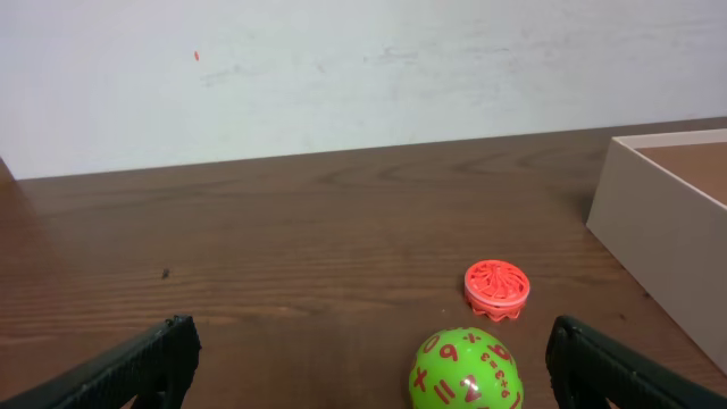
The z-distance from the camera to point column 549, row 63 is 548 millimetres.
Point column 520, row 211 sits 428 millimetres from the camera.
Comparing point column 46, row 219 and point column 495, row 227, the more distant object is point column 46, row 219.
